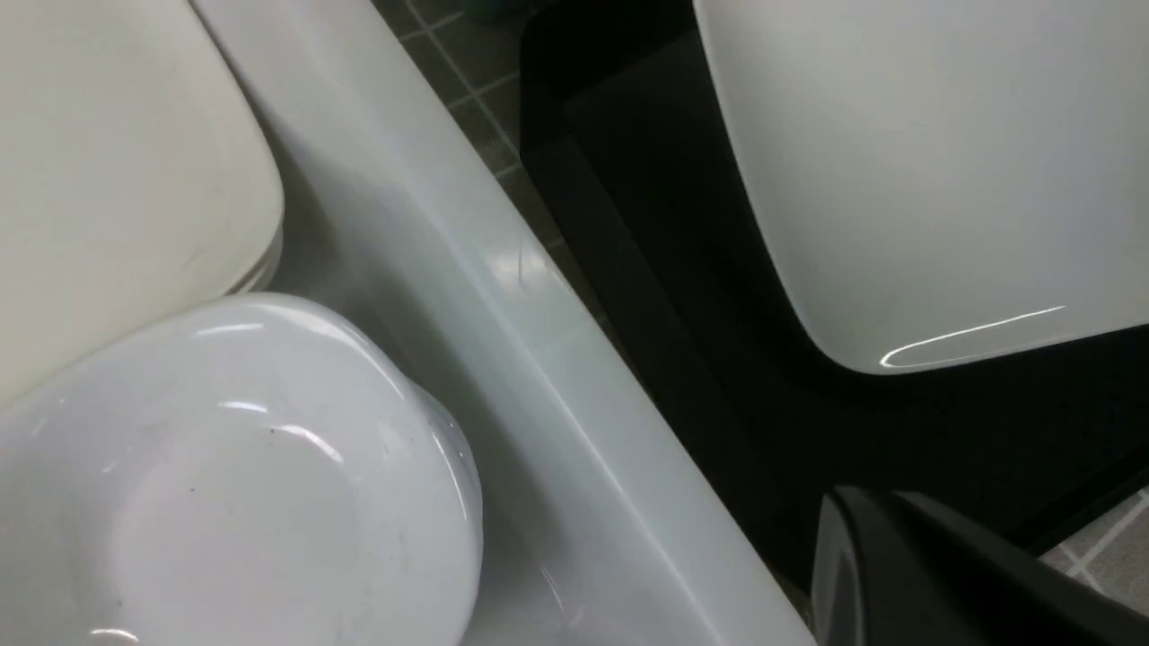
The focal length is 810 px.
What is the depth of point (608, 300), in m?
0.319
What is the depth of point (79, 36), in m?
0.315
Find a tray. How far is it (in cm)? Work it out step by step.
Position in the image: (682, 270)
Endpoints: (521, 136), (1076, 529)
Span in the image = √((1076 - 521)² + (529 - 136)²) = 680 px
Real span ≈ 28.3 cm
Depth = focal length · real span / span in the image = 810 · 28.3 / 680 = 33.7 cm
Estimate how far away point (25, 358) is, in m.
0.282
